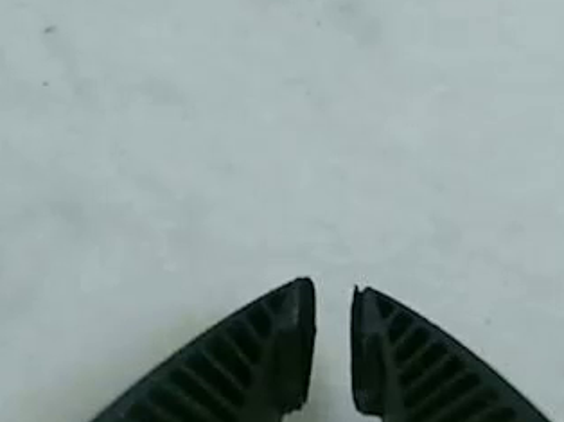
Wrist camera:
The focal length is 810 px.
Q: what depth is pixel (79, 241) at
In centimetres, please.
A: 16.7
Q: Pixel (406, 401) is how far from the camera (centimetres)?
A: 10.7
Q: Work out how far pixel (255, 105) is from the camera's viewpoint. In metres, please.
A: 0.176
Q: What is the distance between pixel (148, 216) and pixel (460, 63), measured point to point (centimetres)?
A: 7.7
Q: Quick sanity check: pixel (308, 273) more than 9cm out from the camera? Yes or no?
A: yes
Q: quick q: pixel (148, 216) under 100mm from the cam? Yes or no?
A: no
